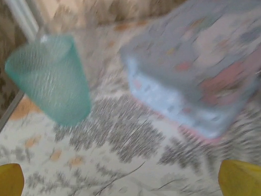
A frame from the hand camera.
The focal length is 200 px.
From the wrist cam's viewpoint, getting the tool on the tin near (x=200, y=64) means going up.
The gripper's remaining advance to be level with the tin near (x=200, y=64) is 4.1 inches.
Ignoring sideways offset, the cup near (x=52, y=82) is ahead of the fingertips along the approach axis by 4.5 inches.
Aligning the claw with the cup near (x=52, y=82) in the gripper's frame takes 2.6 inches left and 0.1 inches up.
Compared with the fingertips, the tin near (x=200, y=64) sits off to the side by 2.9 inches right.
